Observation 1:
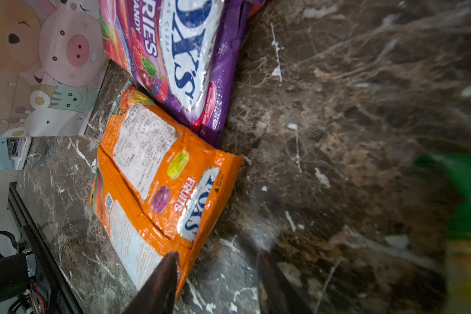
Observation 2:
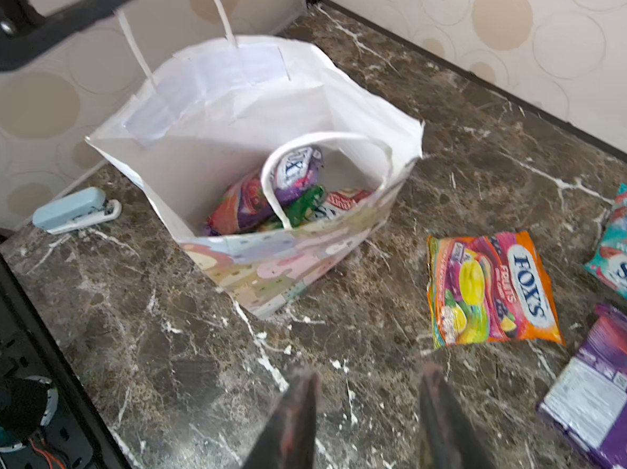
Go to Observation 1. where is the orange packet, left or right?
Left
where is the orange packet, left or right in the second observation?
Right
